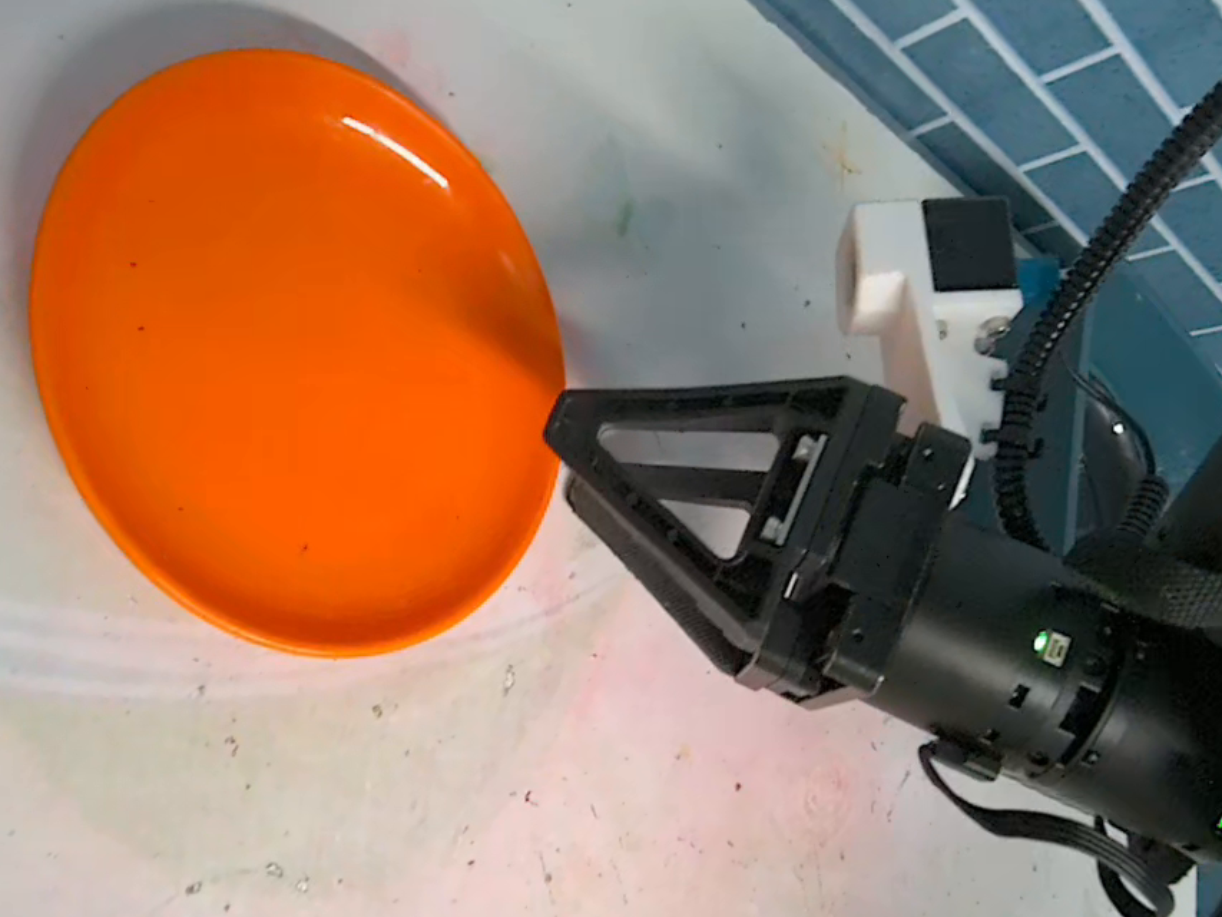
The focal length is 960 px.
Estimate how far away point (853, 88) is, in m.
0.47
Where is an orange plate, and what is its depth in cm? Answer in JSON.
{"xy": [290, 305], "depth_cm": 26.9}
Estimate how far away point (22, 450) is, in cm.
22.7
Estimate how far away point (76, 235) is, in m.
0.23
